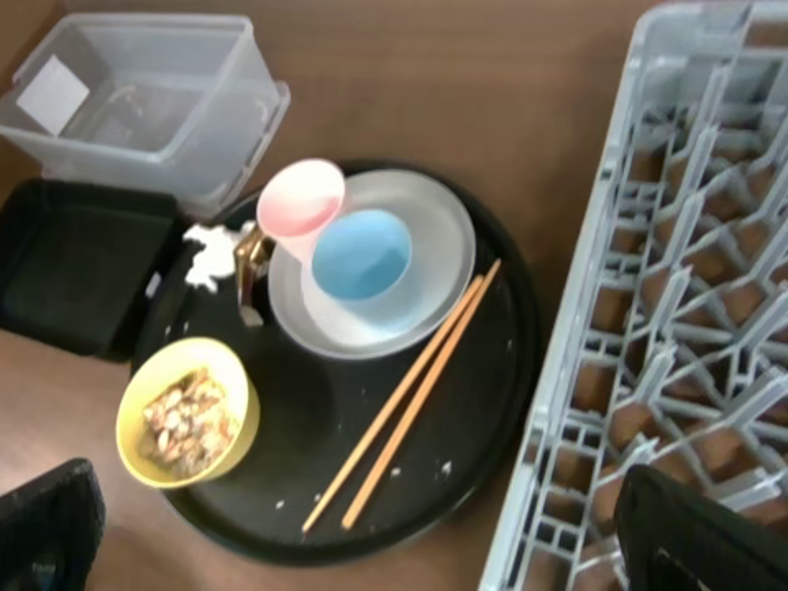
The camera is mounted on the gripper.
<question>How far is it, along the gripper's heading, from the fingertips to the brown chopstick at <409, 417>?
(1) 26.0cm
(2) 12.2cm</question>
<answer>1</answer>
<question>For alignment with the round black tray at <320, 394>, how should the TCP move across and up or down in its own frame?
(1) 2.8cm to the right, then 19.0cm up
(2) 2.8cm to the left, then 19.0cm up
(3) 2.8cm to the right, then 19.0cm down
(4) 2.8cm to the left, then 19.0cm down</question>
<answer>4</answer>
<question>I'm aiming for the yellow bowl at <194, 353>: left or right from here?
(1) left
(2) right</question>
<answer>1</answer>
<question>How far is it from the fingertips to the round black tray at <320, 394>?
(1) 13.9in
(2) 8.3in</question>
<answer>1</answer>
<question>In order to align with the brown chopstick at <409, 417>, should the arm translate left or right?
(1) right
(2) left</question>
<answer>1</answer>
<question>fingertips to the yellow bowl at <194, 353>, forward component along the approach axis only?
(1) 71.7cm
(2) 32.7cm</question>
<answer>2</answer>
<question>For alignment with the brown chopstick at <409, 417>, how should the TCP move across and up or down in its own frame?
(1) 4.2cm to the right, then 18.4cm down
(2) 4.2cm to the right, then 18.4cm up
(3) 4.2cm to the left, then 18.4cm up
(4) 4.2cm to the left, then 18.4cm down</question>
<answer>1</answer>
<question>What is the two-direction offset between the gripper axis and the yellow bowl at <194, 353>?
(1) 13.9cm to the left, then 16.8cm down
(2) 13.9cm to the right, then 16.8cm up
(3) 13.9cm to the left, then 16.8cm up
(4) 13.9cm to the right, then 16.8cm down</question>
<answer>1</answer>
